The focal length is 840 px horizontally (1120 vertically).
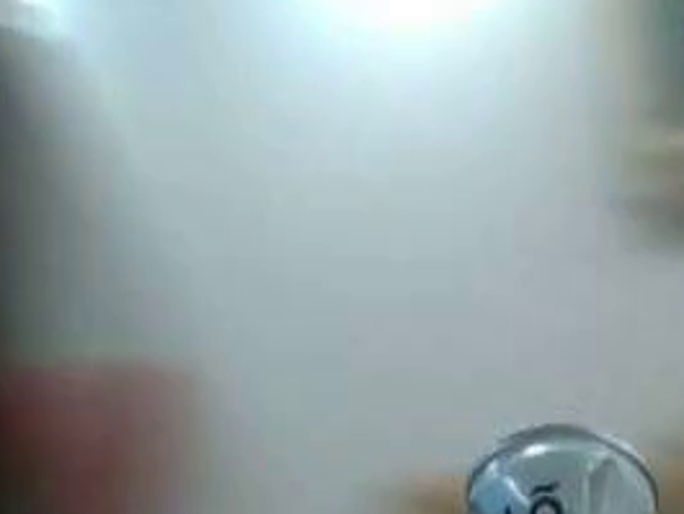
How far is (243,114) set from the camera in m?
2.371

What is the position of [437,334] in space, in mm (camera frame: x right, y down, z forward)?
(239, 142, 2086)

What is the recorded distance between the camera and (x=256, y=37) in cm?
236.4

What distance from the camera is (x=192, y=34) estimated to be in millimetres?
2456

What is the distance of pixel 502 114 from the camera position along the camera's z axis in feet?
6.689

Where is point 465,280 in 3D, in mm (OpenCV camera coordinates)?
(306, 41, 2060)

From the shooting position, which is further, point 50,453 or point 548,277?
point 50,453

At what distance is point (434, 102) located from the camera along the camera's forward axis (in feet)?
6.959

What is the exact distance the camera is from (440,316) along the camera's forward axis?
2.085 meters

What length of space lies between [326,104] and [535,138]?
564 mm

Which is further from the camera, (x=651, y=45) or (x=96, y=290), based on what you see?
(x=96, y=290)

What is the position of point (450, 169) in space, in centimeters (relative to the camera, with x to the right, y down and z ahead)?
(27.2, -16.4, 209.3)

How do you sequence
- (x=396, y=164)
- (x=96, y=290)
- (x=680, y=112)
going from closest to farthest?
1. (x=680, y=112)
2. (x=396, y=164)
3. (x=96, y=290)

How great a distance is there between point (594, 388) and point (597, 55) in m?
0.589

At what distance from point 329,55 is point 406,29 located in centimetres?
21.8

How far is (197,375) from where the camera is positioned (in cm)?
240.0

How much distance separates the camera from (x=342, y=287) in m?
2.213

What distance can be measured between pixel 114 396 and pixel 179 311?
235mm

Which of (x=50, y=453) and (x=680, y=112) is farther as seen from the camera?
(x=50, y=453)

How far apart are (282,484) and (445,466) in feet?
1.506

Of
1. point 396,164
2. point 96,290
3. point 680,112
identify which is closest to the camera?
point 680,112

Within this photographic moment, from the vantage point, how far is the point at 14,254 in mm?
2595

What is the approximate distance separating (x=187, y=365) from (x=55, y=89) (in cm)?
73.3
